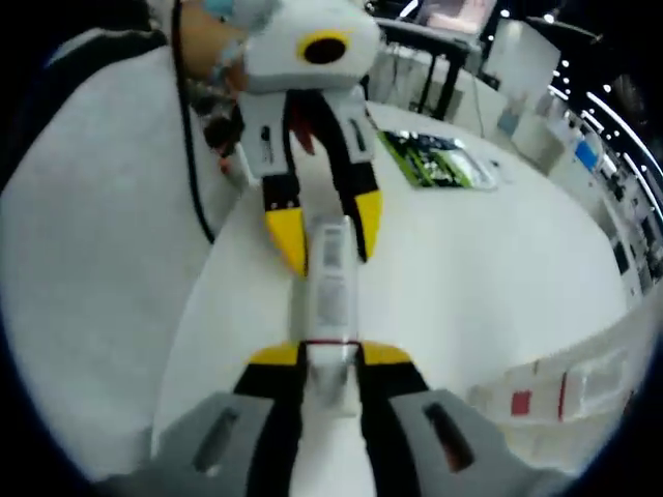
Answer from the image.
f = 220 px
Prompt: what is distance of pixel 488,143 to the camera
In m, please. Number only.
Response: 0.322

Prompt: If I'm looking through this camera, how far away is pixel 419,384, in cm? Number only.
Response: 6.2

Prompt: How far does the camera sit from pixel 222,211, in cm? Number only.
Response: 17.9

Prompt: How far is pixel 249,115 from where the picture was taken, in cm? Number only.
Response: 11.1

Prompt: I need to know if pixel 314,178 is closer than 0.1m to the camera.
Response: Nope.

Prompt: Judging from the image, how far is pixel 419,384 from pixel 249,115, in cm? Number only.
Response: 16.3

